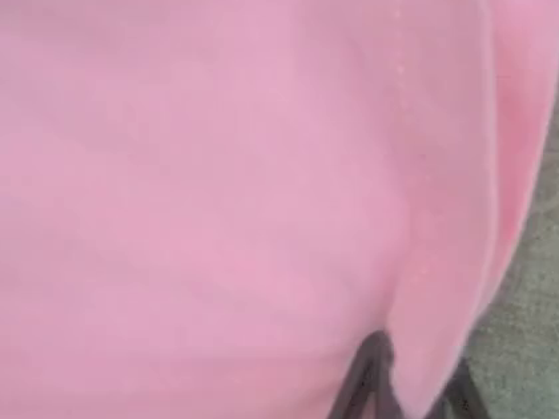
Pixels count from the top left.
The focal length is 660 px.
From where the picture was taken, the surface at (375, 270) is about 0.094 metres away.
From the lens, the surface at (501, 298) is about 0.091 metres away.
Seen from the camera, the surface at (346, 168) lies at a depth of 0.096 metres.
